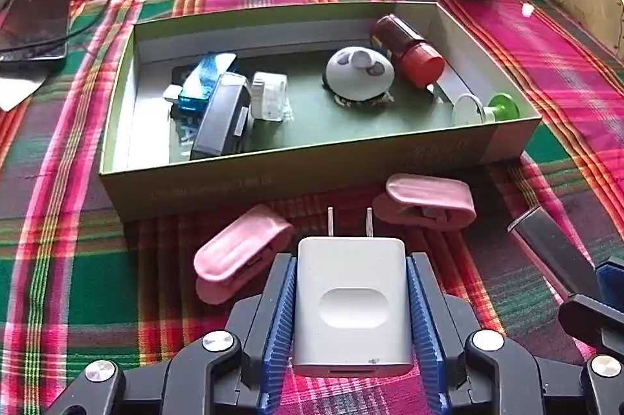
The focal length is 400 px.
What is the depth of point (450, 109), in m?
0.265
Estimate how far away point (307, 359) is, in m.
0.094
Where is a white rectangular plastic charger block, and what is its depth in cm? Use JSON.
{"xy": [350, 287], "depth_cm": 10.5}
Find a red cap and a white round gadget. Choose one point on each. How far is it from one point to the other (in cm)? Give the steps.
Red cap: pixel (422, 65), depth ≈ 25.6 cm
White round gadget: pixel (357, 74), depth ≈ 25.3 cm
Difference in the image plane ≈ 4.4 cm
Depth difference = 25.6 − 25.3 = 0.3 cm
Total distance = √(difference in the image plane² + depth difference²) = √(4.4² + 0.3²) = 4.4 cm
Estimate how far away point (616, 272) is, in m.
0.134
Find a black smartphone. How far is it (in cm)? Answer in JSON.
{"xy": [37, 21], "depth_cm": 27.3}
